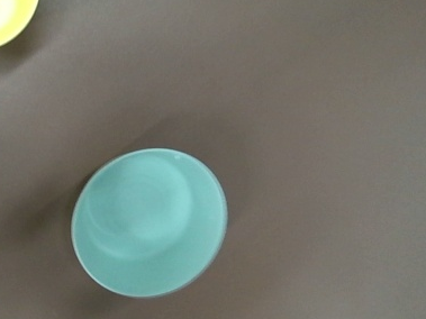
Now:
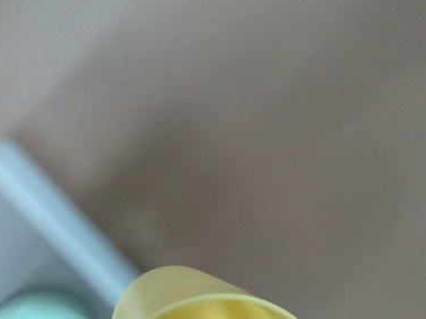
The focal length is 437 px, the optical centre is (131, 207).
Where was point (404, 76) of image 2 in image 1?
[196, 94]
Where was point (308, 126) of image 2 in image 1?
[97, 132]
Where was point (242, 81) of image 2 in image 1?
[23, 74]
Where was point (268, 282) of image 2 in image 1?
[54, 294]
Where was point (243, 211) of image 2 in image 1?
[25, 216]
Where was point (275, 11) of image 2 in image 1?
[61, 4]
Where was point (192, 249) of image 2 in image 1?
out of view
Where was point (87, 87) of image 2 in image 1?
out of view
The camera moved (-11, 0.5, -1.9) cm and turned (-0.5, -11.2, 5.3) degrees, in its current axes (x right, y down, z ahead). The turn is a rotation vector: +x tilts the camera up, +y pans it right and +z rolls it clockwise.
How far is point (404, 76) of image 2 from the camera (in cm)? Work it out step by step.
Match in image 1: (196, 94)
Lens distortion: small
Corrected for the turn = (196, 94) rotated by (0.5, 11.2, -5.3) degrees = (276, 75)
Disparity in x = 276 - 404 = -128 px
Pixels from centre = 276 - 131 = 145 px
Depth = (focal length * move right - pixels from centre * move ahead) / disparity = (437 * (-11) - 145 * (-1.9)) / (-128) = (-4807 - (-275.5)) / (-128) = -4531.5 / (-128) = 35.4 cm
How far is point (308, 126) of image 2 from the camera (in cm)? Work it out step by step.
Match in image 1: (97, 132)
Lens distortion: small
Corrected for the turn = (97, 132) rotated by (0.5, 11.2, -5.3) degrees = (176, 127)
Disparity in x = 176 - 308 = -132 px
Pixels from centre = 176 - 131 = 45 px
Depth = (focal length * move right - pixels from centre * move ahead) / disparity = (437 * (-11) - 45 * (-1.9)) / (-132) = (-4807 - (-85.5)) / (-132) = -4721.5 / (-132) = 35.8 cm
